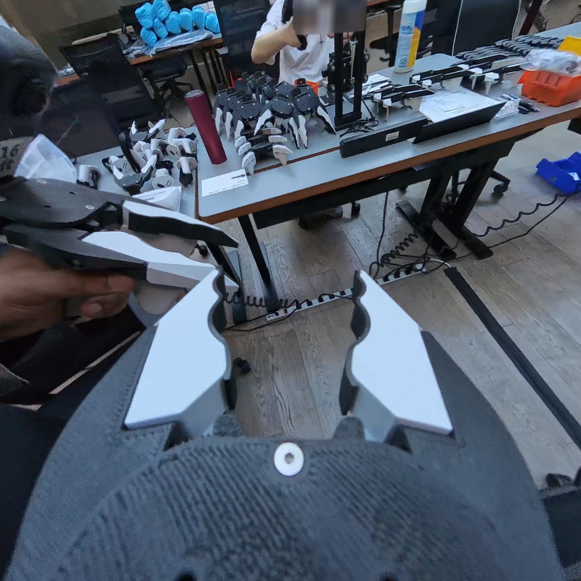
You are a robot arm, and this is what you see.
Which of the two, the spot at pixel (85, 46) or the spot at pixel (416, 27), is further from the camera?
the spot at pixel (85, 46)
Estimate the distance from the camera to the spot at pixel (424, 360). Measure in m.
0.08 m
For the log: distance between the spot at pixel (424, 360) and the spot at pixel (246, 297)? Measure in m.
1.41 m
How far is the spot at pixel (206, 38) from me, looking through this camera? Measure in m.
2.02 m
